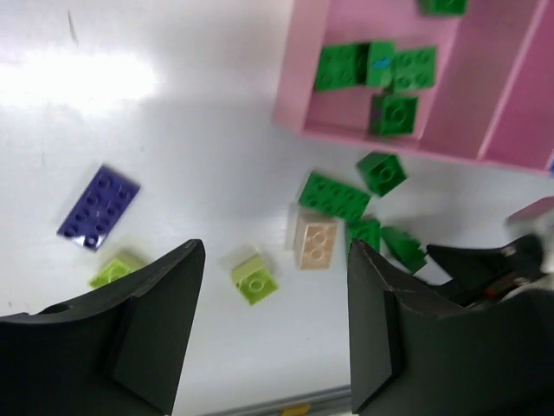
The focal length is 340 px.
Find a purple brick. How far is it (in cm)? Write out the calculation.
Location: (110, 192)
Edge pixels: (76, 243), (121, 175)
Apparent span = sqrt((121 - 76)^2 + (243 - 175)^2) = 82 px
Real span ≈ 6.4 cm
Depth = focal length * real span / apparent span = 340 * 6.4 / 82 = 26.5 cm
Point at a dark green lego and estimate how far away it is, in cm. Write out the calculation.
Location: (404, 247)
Edge pixels: (382, 228), (424, 265)
Apparent span = sqrt((424 - 382)^2 + (265 - 228)^2) = 56 px
Real span ≈ 5.4 cm
Depth = focal length * real span / apparent span = 340 * 5.4 / 56 = 32.8 cm
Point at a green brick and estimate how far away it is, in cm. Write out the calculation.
Location: (393, 112)
Edge pixels: (371, 114), (415, 118)
Apparent span = sqrt((415 - 371)^2 + (118 - 114)^2) = 44 px
Real span ≈ 3.6 cm
Depth = focal length * real span / apparent span = 340 * 3.6 / 44 = 27.8 cm
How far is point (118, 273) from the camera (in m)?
0.268
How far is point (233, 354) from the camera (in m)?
0.355
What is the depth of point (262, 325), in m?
0.351
